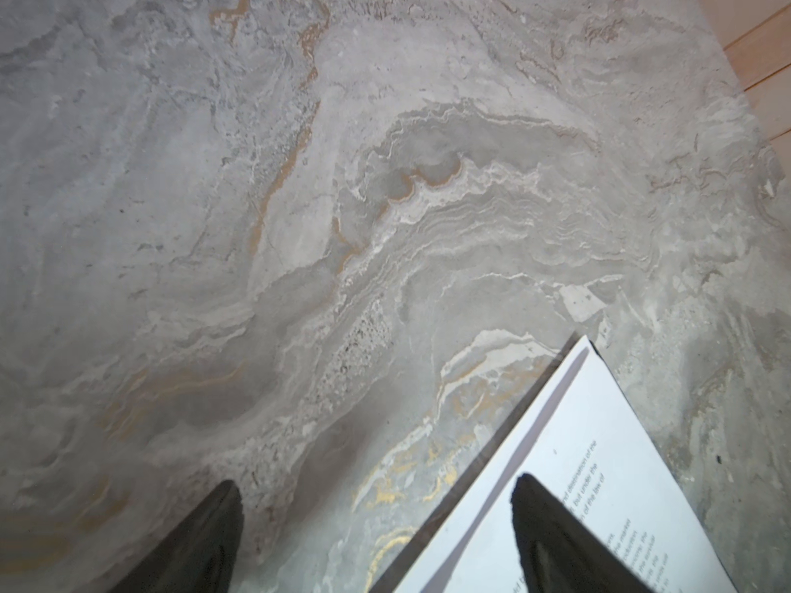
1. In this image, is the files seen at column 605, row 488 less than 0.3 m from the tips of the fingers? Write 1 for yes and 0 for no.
1
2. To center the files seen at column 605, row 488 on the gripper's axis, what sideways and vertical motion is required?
right 0.115 m, down 0.062 m
